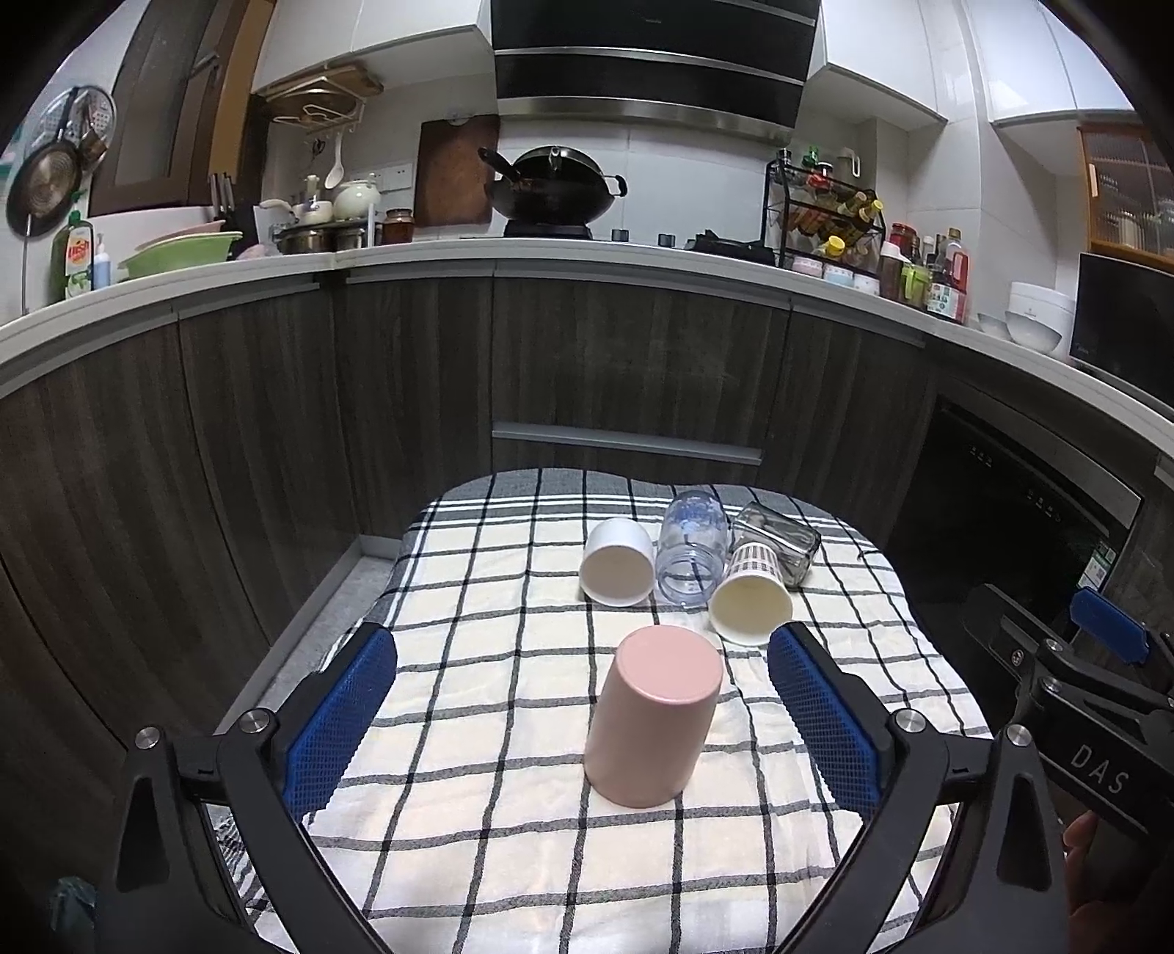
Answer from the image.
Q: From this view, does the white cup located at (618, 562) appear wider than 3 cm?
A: Yes
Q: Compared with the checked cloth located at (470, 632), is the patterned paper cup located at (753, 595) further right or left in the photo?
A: Right
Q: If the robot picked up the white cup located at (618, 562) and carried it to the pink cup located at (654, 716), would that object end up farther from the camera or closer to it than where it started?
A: Closer
